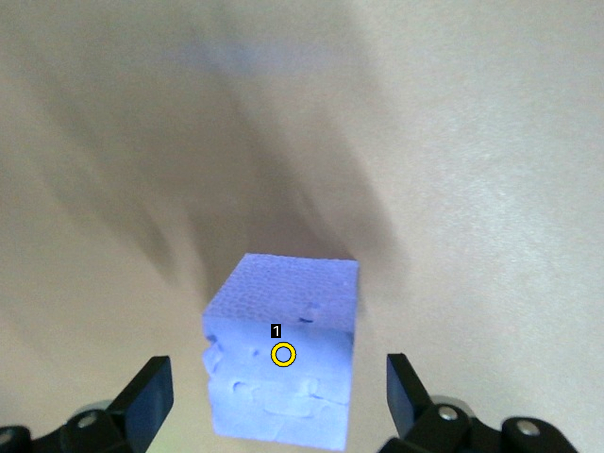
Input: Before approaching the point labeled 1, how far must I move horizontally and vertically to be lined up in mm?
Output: Right: 3 mm, up: 15 mm
